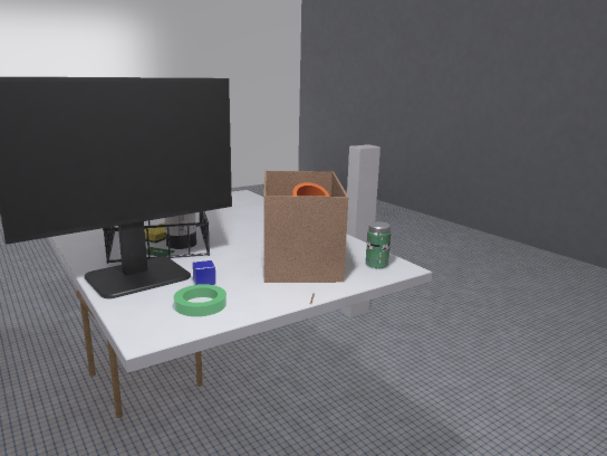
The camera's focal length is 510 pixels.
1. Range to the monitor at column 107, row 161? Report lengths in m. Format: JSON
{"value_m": 1.15}
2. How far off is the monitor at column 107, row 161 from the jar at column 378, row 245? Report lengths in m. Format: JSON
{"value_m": 0.69}
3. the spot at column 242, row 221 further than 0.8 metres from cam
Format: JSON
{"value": true}
